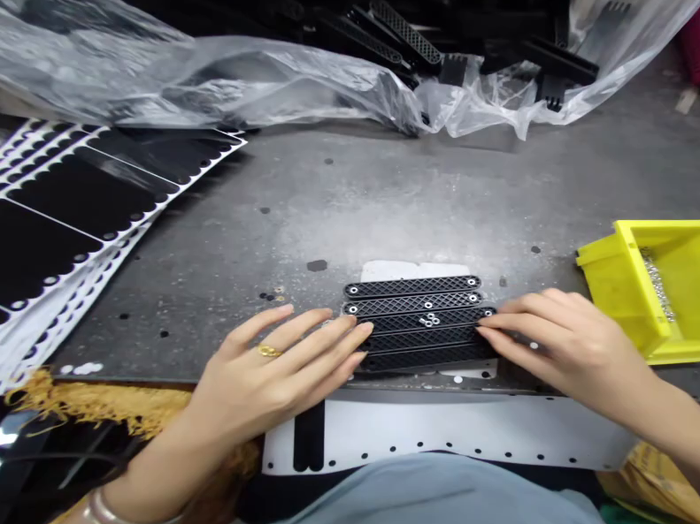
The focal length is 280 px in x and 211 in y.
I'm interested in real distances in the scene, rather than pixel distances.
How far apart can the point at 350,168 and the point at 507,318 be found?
298 mm

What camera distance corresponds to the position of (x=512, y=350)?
0.644 ft

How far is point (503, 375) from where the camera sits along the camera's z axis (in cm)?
25.6

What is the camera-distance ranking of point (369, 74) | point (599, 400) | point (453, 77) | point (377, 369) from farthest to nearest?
point (453, 77)
point (369, 74)
point (377, 369)
point (599, 400)

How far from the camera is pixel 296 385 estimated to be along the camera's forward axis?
19.6 centimetres

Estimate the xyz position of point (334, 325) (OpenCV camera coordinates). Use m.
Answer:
(-0.010, 0.064, 0.220)

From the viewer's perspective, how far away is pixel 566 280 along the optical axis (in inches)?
11.16

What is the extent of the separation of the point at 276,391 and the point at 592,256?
0.333 metres

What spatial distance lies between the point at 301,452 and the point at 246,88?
53.0 centimetres

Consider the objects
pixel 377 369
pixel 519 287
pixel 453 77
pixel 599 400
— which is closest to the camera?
pixel 599 400

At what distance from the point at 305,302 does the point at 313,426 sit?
0.187 m

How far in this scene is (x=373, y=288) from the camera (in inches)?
10.63

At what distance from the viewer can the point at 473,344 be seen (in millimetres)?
238

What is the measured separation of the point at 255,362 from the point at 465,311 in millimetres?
180

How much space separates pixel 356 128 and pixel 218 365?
0.392 meters

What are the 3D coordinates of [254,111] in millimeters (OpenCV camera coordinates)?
(-111, -239, 377)

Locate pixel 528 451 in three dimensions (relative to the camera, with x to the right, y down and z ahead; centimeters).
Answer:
(20.0, 28.3, 27.7)

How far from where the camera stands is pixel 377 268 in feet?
1.023

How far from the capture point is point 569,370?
15.6cm

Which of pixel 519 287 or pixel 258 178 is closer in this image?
pixel 519 287

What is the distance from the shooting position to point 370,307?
0.264 metres

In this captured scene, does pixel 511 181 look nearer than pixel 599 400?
No
